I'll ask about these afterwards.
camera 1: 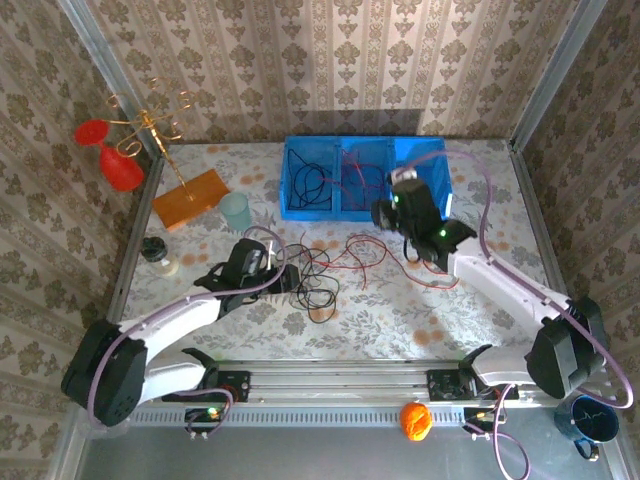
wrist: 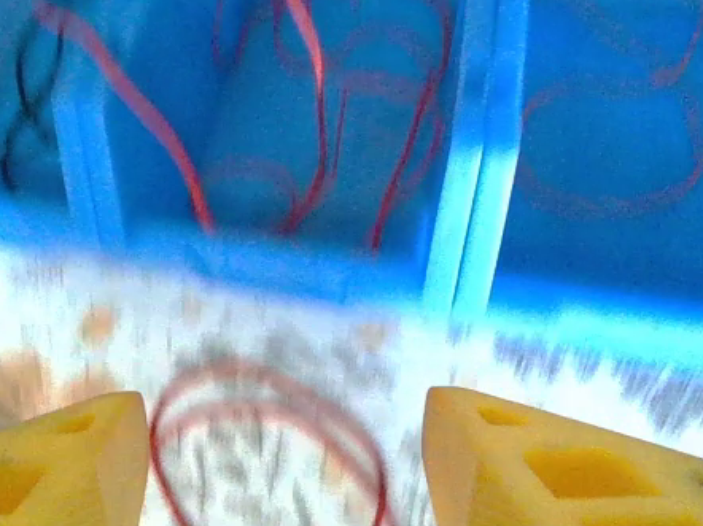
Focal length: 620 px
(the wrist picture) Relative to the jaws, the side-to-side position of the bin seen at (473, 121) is 67 millimetres to the right.
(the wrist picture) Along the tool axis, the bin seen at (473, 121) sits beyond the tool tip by 133 millimetres.
